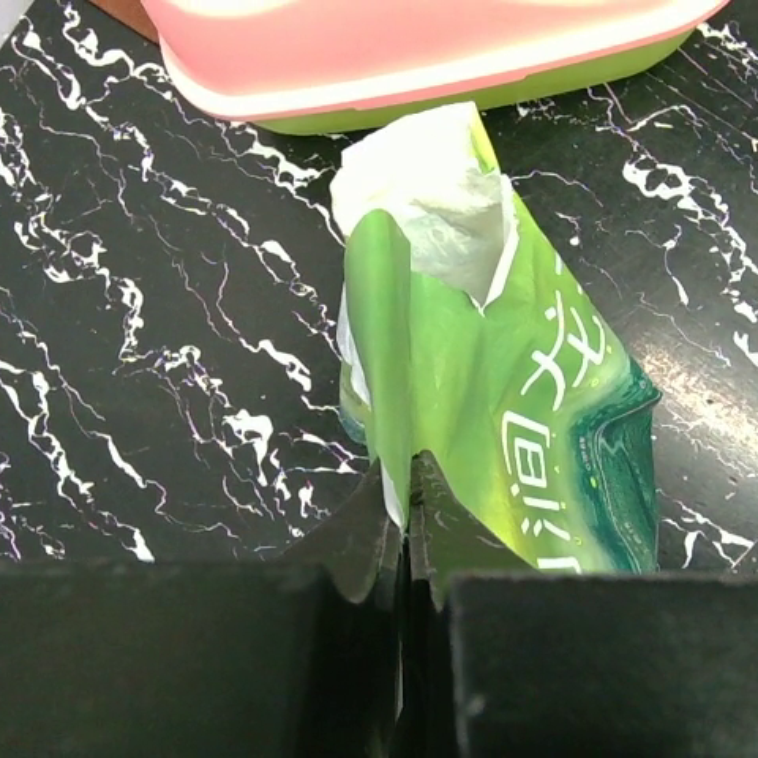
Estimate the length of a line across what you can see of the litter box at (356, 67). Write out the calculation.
Actual size ≈ 29.8 cm
Edge pixels: (166, 67), (648, 67)
Apparent size = 648 - 166 = 482 px
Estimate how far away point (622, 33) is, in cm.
31.5
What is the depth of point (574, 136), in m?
0.40
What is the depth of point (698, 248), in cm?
37.6
